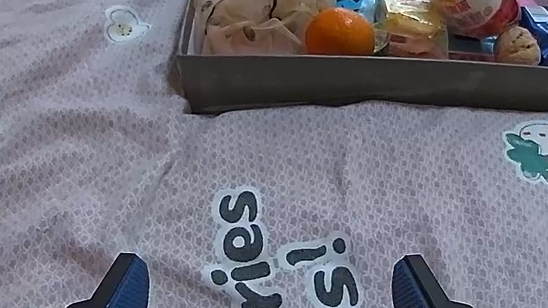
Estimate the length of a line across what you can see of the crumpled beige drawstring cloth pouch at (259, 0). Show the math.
Physical size: about 8.6 cm
Edges: (192, 0), (335, 0)
Size in the image = 335 - 192 = 143 px
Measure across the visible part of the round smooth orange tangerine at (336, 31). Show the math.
Physical size: about 3.8 cm
Edges: (305, 31), (374, 31)
Size in the image = 374 - 305 = 69 px
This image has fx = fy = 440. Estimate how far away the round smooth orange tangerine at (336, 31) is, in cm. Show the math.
Depth = focal length * physical size / size in the image = 440 * 3.8 / 69 = 24.2 cm
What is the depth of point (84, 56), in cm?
25.0
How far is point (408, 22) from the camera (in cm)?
24.8
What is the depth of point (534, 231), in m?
0.166
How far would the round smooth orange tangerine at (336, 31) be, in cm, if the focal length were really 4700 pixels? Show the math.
Depth = focal length * physical size / size in the image = 4700 * 3.8 / 69 = 258.8 cm
